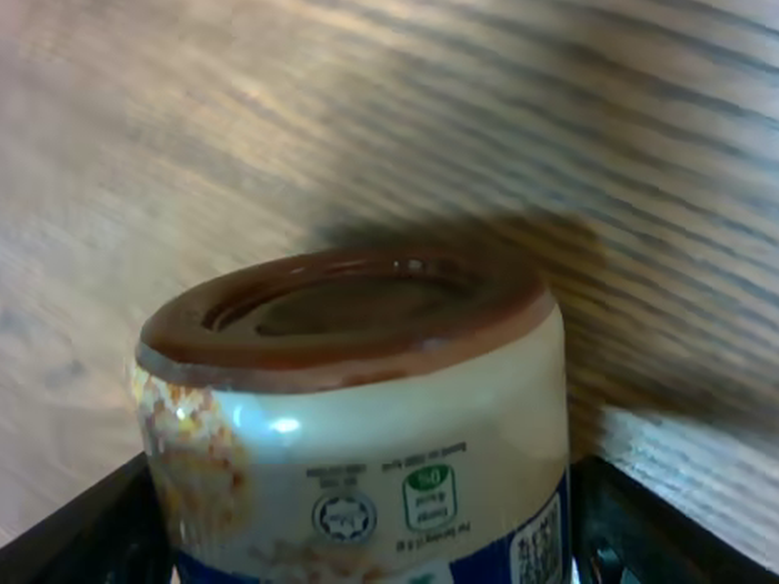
> Do you know how far the fingertips are from the barcode at (541,534)?
2.9 centimetres.
> How far is the can at (357,419) laterally from where the fingertips are?
Left: 0.3 centimetres.
